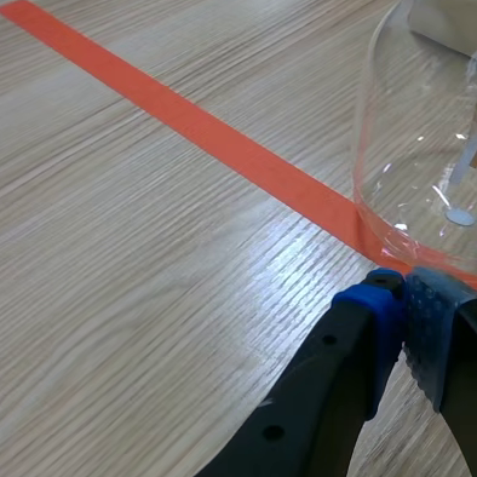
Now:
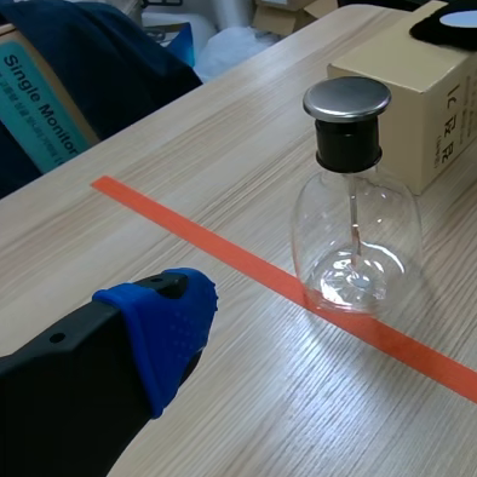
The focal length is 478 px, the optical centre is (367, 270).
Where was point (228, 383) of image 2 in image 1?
[208, 388]
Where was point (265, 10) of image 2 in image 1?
out of view
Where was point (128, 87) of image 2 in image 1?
out of view
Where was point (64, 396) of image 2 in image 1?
on the gripper
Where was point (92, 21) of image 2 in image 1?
out of view
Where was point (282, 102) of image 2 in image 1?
out of view
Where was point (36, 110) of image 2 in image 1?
out of view
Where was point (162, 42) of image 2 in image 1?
out of view
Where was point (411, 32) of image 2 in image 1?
out of view
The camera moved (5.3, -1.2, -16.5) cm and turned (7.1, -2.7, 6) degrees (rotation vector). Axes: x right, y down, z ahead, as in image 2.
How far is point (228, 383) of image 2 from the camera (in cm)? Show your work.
In image 1: (208, 388)
Lens distortion: small
With the camera's turn undone = (208, 388) rotated by (-7.1, 2.7, -6) degrees = (243, 466)
Disparity in y = 466 − 383 = 83 px
Pixels from centre = 466 − 270 = 196 px
Depth = (focal length × move down − pixels from centre × move ahead) ÷ disparity = (478 × (-1.2) − 196 × (-16.5)) ÷ 83 = (-573.6 − (-3234)) ÷ 83 = 2660.4 ÷ 83 = 32.1 cm
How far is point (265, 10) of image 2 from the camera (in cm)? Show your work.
In image 1: out of view, so can't triangulate
Depth ≈ 227.5 cm
